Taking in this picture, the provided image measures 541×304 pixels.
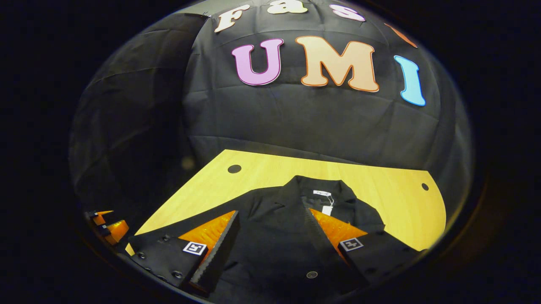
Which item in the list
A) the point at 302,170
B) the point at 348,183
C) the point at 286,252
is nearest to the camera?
the point at 286,252

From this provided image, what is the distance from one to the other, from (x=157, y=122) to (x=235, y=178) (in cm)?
74.6

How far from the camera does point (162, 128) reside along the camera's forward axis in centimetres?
71.6

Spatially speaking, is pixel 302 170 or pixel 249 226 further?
pixel 302 170

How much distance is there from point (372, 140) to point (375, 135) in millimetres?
35

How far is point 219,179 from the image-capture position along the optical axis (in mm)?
482

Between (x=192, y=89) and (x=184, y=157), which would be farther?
(x=184, y=157)

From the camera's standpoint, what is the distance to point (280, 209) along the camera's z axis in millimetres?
343

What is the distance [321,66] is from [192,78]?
798 mm

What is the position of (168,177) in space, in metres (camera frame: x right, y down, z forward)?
(-0.778, 0.109, 0.879)

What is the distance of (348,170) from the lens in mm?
479

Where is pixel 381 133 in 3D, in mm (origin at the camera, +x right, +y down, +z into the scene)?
(533, -168, 476)

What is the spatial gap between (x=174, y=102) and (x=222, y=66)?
442mm

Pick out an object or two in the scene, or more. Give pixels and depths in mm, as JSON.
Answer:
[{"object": "black buttoned jacket", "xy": [291, 236], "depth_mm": 270}, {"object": "yellow wooden table", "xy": [380, 185], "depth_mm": 374}]

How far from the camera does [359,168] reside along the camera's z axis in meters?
0.48

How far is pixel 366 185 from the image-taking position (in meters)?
0.40

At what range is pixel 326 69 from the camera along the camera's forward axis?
440mm

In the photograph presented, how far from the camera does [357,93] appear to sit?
44.6 cm
